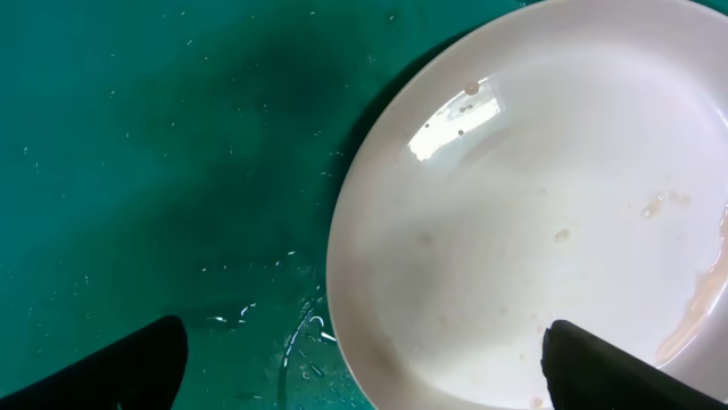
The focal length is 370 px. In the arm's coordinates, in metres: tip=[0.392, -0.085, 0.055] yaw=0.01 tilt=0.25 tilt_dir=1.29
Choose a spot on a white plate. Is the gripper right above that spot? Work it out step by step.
White plate: at (529, 214)
Spot straight below the gripper: (353, 264)
Gap right in the picture ≈ 0.071 m
Gap up in the picture ≈ 0.018 m
Picture right, in the arm's axes = (cos(yaw), sin(yaw)) = (cos(0.01), sin(0.01)) = (1.000, 0.010)
Picture up, in the arm's axes = (-sin(yaw), cos(yaw)) = (-0.010, 1.000)
Move = gap right * picture right + gap up * picture up = 0.071 * (1.000, 0.010) + 0.018 * (-0.010, 1.000) = (0.071, 0.019) m
New position = tip + move = (0.392, -0.085) + (0.071, 0.019) = (0.463, -0.066) m
Length of the move = sqrt(0.071^2 + 0.019^2) = 0.073 m
Lined up (within 0.02 m)? 0.073 >= 0.02, so no
